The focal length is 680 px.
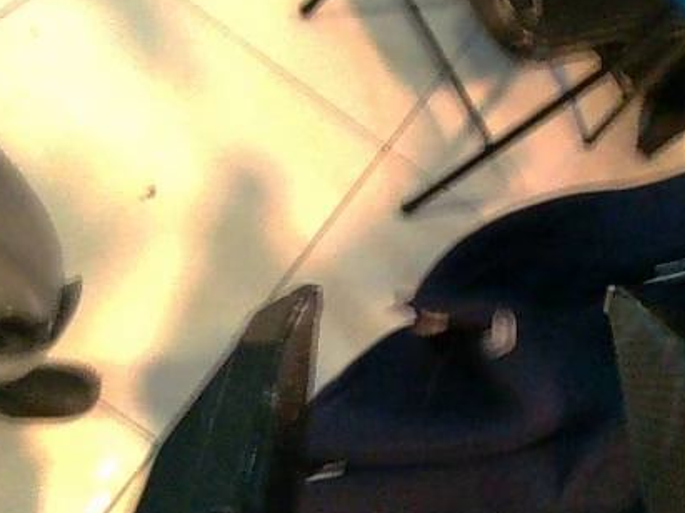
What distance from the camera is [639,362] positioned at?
0.320ft

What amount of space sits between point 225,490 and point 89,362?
74.4cm

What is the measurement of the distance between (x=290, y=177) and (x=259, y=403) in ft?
2.77

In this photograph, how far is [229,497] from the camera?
0.07 metres

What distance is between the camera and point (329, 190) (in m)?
0.92

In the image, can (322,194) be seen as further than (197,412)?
Yes

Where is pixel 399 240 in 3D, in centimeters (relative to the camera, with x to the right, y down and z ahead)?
(7.8, -2.3, 91.0)

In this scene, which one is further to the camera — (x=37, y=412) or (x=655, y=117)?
(x=655, y=117)

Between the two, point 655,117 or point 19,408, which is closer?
point 19,408

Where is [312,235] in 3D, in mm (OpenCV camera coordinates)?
(-37, -29, 886)

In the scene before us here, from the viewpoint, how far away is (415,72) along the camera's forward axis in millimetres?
1045

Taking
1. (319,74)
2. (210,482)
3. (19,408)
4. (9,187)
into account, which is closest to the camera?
(210,482)

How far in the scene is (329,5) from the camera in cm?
106.2

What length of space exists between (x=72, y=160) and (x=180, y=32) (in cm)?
25.0

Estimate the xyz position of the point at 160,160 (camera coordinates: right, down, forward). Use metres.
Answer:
(-0.229, -0.123, 0.878)

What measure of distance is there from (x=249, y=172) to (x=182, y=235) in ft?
0.41

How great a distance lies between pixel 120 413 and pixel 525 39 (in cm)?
59.0

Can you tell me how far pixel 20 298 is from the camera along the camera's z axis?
1.506 ft

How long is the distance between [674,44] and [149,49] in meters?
0.69

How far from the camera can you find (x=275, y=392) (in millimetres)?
83

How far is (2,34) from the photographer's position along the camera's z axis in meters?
0.89

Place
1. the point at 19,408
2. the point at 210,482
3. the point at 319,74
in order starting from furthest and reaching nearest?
the point at 319,74 > the point at 19,408 > the point at 210,482

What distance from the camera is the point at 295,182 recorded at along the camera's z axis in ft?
2.99
